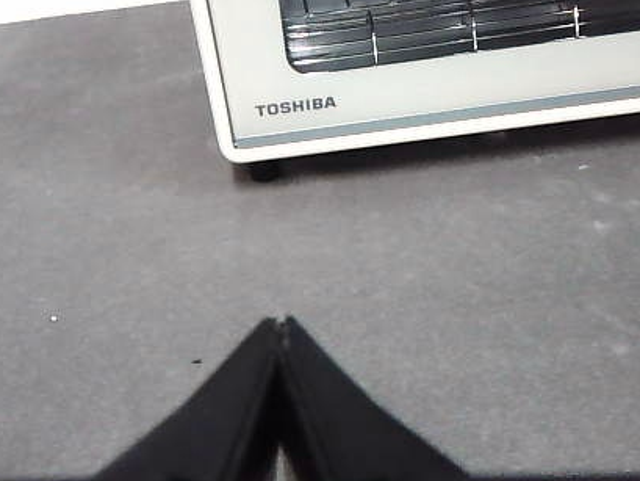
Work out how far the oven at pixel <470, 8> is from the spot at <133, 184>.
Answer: 0.21 m
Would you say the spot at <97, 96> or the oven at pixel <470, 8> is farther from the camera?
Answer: the spot at <97, 96>
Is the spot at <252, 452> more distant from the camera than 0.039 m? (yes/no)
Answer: yes
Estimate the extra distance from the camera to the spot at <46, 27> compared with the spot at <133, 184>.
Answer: 0.26 m
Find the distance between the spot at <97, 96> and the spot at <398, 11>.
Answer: 0.28 m
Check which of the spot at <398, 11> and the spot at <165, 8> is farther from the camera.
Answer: the spot at <165, 8>
